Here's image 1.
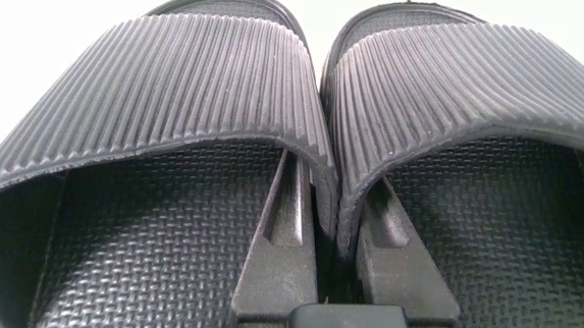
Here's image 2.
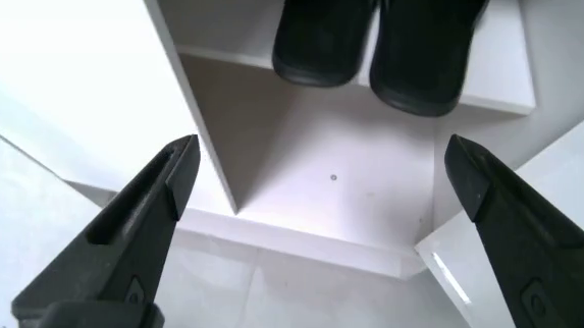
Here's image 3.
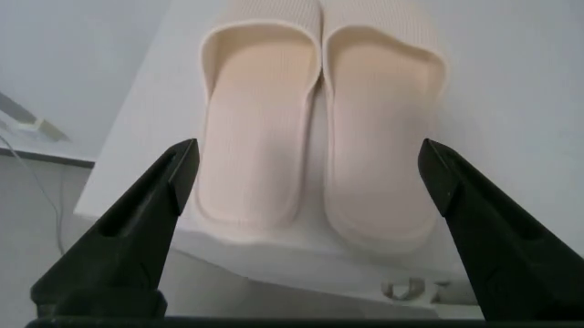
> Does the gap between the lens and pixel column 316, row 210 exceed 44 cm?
No.
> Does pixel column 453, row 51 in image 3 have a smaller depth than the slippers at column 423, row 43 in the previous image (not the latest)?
No.
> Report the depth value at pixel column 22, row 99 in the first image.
29.5 cm.
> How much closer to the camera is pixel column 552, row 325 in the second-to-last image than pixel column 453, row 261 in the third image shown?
14.0 cm.
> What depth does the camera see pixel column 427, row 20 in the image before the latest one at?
25.1 cm.
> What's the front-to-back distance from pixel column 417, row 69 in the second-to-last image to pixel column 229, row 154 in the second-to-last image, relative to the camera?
23.4 cm.
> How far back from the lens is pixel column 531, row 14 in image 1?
25.9 cm.
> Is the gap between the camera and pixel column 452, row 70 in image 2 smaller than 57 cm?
Yes.
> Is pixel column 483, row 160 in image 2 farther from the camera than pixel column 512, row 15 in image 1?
No.
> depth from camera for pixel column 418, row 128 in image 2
46.9 cm.
